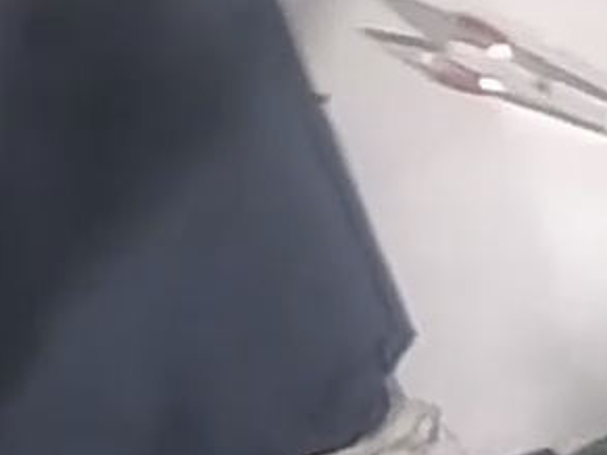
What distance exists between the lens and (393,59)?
0.581 m

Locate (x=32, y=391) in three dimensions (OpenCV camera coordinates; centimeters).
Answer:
(-9.5, 5.7, 51.7)

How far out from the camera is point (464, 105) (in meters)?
0.583

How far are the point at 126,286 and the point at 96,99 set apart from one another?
0.068m

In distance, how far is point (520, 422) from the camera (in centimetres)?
58.3

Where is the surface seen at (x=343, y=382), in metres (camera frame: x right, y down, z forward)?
(0.014, 0.055, 0.533)

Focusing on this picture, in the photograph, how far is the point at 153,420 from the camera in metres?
0.524

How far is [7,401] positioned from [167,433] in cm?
5.7

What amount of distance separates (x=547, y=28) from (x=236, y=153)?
0.130 metres

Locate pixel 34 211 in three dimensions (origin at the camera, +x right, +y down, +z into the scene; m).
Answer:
(-0.095, -0.006, 0.524)

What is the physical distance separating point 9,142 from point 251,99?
8.9 cm

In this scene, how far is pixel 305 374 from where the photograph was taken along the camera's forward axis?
53.3cm

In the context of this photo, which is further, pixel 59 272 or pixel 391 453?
pixel 391 453

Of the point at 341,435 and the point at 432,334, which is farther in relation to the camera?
the point at 432,334

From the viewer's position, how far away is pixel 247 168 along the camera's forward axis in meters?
0.540

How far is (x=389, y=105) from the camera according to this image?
58.2cm

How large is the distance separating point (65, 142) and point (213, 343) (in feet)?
0.291

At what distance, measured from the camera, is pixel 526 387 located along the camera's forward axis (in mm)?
584

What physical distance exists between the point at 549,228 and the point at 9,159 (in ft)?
0.680

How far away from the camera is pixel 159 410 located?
20.67 inches

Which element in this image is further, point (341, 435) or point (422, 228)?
point (422, 228)
